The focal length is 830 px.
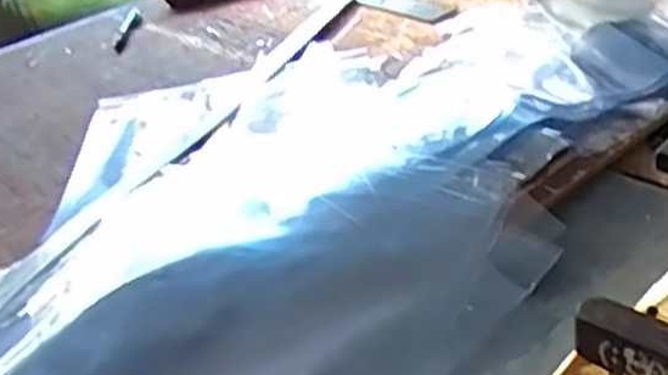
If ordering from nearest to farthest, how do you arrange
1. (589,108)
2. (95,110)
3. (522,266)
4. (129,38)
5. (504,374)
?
(504,374) → (522,266) → (589,108) → (95,110) → (129,38)

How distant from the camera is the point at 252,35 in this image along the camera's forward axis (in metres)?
0.990

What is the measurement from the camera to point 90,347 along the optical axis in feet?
1.753

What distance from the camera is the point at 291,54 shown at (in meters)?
0.920

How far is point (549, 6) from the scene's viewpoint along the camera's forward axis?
798 mm

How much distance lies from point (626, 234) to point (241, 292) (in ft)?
0.884

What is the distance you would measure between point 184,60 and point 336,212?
17.86 inches

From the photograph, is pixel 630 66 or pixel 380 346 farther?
pixel 630 66

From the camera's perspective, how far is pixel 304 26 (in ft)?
3.189

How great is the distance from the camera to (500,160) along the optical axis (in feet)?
2.108

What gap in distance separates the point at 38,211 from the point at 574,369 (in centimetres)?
47.9

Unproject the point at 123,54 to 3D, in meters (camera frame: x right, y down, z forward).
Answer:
(-0.243, -0.156, 1.021)

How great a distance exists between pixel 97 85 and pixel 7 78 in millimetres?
121

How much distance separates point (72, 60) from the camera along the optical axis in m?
1.011

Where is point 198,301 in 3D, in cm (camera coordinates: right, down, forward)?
(-8.5, 7.3, 54.8)

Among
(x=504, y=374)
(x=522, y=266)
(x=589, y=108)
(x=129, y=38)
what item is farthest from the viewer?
(x=129, y=38)

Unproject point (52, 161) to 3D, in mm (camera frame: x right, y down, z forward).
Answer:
(-252, -24, 799)

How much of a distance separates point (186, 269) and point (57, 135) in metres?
0.332

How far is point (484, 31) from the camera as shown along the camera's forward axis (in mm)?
870

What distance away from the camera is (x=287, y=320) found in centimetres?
52.9

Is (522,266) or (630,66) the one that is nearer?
(522,266)

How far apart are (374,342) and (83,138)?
41.9cm
